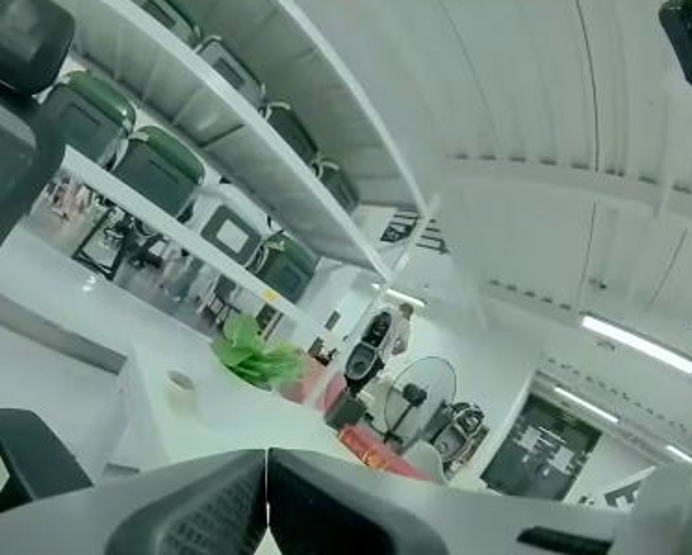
| the point at x=303, y=318 vs the point at x=498, y=401 farther | point at x=498, y=401 |
| the point at x=498, y=318 distance from lens (m) | 4.86 |
| deeper object, the point at x=453, y=292 vs the point at x=492, y=171 | point at x=453, y=292 |
